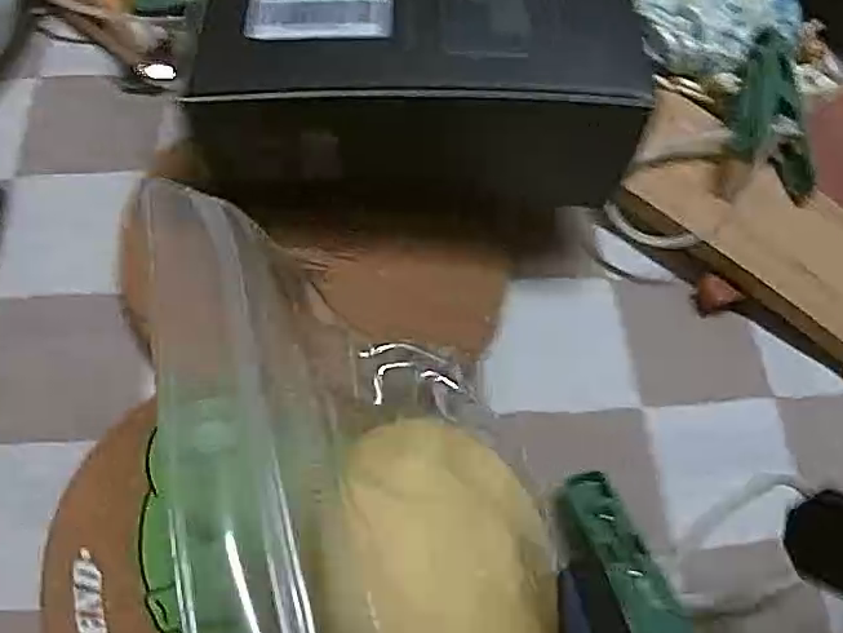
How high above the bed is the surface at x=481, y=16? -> 2.3 inches
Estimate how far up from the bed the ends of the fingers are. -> 1.3 inches
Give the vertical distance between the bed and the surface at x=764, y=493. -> 0.0 inches
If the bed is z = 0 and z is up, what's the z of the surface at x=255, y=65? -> 2.0 inches
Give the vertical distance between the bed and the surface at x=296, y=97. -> 1.9 inches
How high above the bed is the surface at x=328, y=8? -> 2.1 inches
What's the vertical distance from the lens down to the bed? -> 6.5 inches
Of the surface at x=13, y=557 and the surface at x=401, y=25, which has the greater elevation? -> The surface at x=401, y=25
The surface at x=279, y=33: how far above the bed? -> 2.0 inches
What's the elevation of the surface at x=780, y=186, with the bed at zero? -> 0.8 inches
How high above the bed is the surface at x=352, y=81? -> 2.1 inches
